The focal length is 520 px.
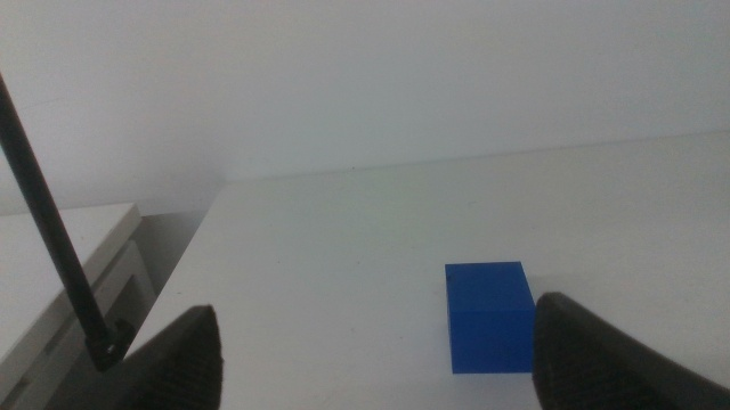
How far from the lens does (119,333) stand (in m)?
0.491

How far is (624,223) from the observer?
46.7 cm

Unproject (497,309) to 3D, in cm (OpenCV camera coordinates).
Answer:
(7.5, 6.0, 30.4)

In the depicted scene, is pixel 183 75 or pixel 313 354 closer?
pixel 313 354

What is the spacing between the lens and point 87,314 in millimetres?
482

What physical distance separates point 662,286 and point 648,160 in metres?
0.242

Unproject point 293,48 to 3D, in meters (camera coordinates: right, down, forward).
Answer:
(-0.087, -0.181, 0.585)

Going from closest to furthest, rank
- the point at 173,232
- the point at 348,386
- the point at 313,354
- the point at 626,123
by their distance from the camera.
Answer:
the point at 348,386, the point at 313,354, the point at 626,123, the point at 173,232

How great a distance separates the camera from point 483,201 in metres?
0.542

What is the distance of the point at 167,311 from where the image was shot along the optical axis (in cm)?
44.0

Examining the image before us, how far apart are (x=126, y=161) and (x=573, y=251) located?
0.536 m

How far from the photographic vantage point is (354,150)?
0.643m

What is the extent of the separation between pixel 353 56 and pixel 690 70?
384mm

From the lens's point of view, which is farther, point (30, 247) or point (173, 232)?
point (173, 232)

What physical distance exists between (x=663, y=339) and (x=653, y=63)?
0.375 metres

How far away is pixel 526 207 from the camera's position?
1.693 ft

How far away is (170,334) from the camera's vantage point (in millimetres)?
99
